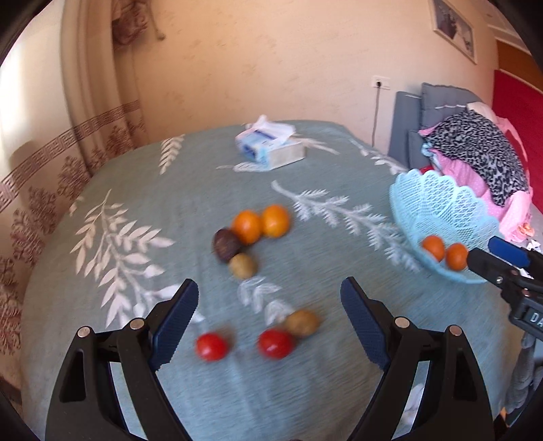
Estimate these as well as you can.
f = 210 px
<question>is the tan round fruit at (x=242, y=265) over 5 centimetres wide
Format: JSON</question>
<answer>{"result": false}</answer>
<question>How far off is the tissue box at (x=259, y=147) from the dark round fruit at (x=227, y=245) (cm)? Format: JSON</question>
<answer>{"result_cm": 22.9}</answer>
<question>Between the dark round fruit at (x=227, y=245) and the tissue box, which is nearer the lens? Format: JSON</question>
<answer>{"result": "dark round fruit"}</answer>
